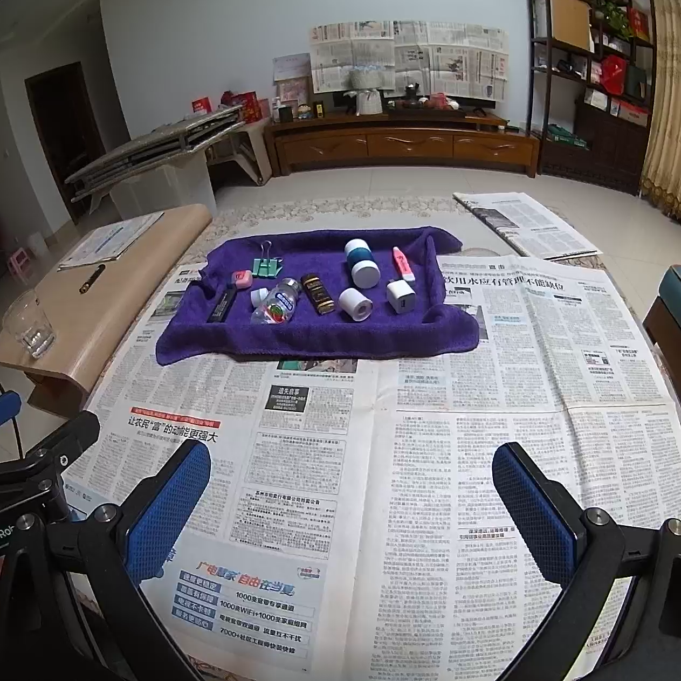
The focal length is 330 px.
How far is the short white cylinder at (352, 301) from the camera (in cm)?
38.7
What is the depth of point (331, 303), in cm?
40.9
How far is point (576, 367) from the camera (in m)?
0.318
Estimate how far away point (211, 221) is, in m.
0.677
